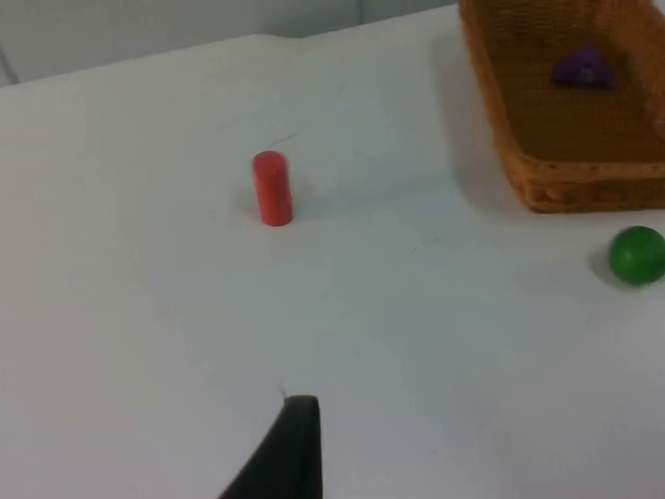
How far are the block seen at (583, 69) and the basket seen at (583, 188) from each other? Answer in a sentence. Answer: Measured point to point, the block seen at (583, 69) and the basket seen at (583, 188) are 19.9 cm apart.
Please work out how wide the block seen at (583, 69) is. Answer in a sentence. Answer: For the block seen at (583, 69), the width is 3.6 cm.
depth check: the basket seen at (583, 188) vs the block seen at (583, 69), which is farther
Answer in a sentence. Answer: Of the basket seen at (583, 188) and the block seen at (583, 69), the one sitting further away is the block.
